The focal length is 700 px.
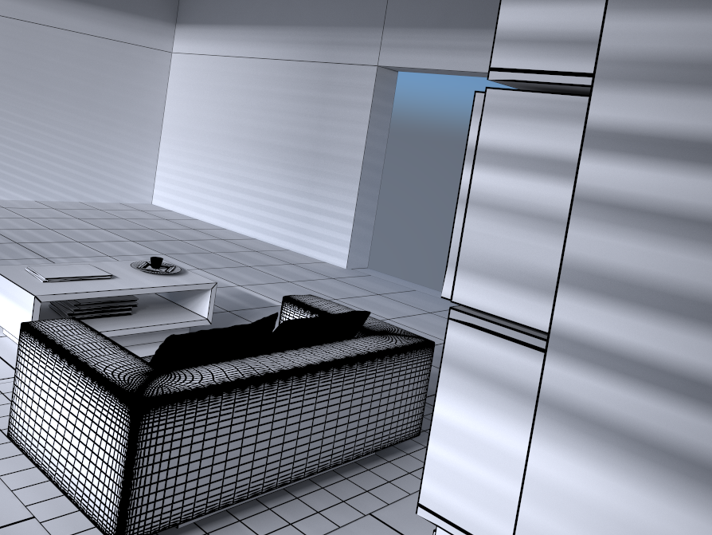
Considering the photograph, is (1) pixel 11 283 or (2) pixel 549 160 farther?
(1) pixel 11 283

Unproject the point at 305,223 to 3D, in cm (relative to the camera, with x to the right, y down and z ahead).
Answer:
(-59, -51, 811)

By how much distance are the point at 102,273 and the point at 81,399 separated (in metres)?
1.90

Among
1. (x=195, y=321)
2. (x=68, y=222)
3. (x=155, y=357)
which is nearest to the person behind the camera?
(x=155, y=357)

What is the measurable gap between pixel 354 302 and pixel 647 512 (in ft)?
17.6

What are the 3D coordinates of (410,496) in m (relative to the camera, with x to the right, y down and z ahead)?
(0.23, 0.96, 3.14)

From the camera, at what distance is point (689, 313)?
904mm

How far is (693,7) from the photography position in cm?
87

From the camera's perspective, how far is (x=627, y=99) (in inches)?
36.7

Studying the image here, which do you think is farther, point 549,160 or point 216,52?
point 216,52

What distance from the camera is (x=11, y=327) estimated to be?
3.88 m

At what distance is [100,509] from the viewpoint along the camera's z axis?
241 centimetres

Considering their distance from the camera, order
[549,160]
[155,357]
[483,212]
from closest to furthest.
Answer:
1. [549,160]
2. [483,212]
3. [155,357]

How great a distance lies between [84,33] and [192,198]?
2578 mm

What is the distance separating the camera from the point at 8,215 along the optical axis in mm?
7654

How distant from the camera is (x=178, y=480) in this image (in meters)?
2.46

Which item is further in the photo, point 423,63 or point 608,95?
point 423,63

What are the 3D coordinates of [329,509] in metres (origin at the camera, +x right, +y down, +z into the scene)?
(-0.11, 0.95, 2.93)

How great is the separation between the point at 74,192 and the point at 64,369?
289 inches

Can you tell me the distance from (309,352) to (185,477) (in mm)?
748

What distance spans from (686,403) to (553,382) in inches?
6.8

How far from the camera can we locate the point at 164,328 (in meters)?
4.38

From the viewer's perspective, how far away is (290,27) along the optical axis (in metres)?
8.15
